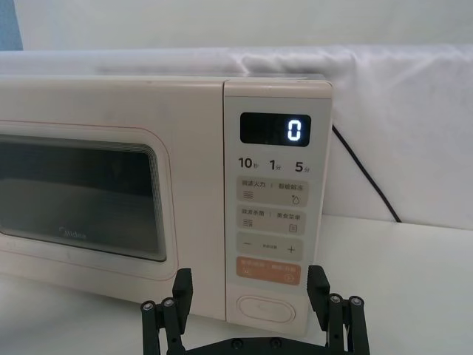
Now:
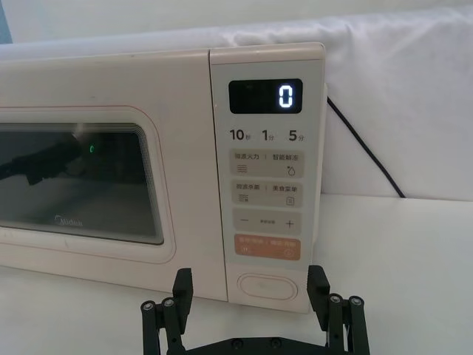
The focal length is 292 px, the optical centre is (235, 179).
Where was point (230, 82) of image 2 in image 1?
[242, 113]
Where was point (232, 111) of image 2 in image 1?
[242, 140]
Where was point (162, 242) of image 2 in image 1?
[164, 260]
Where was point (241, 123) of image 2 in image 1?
[250, 152]
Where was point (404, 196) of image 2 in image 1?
[400, 220]
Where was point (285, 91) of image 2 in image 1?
[294, 125]
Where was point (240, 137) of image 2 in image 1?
[248, 166]
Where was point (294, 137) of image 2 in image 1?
[300, 169]
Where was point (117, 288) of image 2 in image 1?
[116, 302]
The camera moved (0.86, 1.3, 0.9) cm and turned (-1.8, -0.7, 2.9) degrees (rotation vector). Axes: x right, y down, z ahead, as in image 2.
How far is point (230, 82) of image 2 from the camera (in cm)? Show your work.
Match in image 1: (242, 113)
Lens distortion: small
Without the rotation = (242, 113) rotated by (1.8, 0.7, -2.9) degrees = (242, 103)
Disparity in y = 103 - 82 = 21 px
Pixels from centre = 103 - 179 = -76 px
Depth = (focal length · move down - pixels from centre · move ahead) / disparity = (292 · 1.3 - (-76) · 0.9) / 21 = (379.6 - (-68.4)) / 21 = 448 / 21 = 21.3 cm
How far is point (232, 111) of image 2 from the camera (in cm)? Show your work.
Match in image 1: (242, 140)
Lens distortion: small
Without the rotation = (242, 140) rotated by (1.8, 0.7, -2.9) degrees = (243, 130)
Disparity in y = 130 - 111 = 19 px
Pixels from centre = 130 - 179 = -49 px
Depth = (focal length · move down - pixels from centre · move ahead) / disparity = (292 · 1.3 - (-49) · 0.9) / 19 = (379.6 - (-44.1)) / 19 = 423.7 / 19 = 22.3 cm
